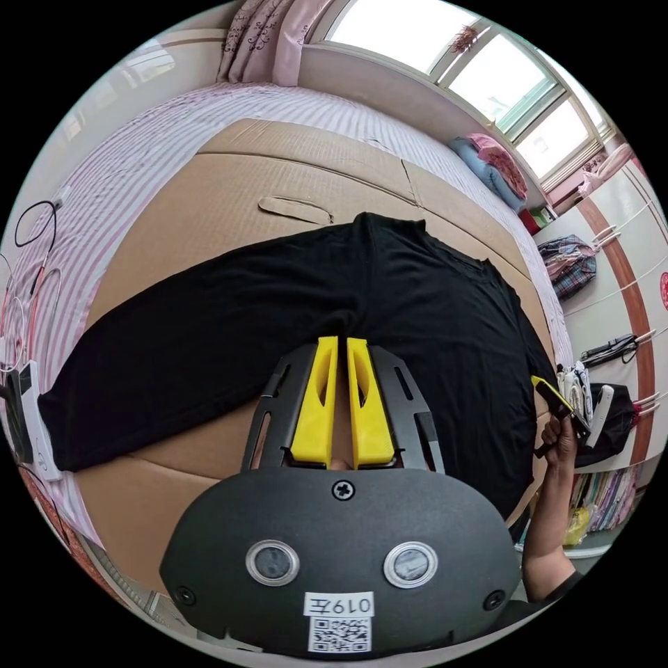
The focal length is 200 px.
Along the camera's viewing axis, pixel (x=209, y=445) is 17.1 centimeters out.
The depth offset of pixel (x=476, y=413) relative to pixel (x=221, y=321) is 9.1 centimeters.
Comparing pixel (x=301, y=286) with pixel (x=322, y=230), the object at greater depth is pixel (x=322, y=230).
In the real scene, pixel (x=221, y=321) and pixel (x=312, y=268) are separated by 14.0 centimeters, point to point.
The camera sees pixel (x=253, y=192) at a depth of 28.6 centimeters.
From where the picture was taken, pixel (x=312, y=268) is about 26.6 centimeters away.
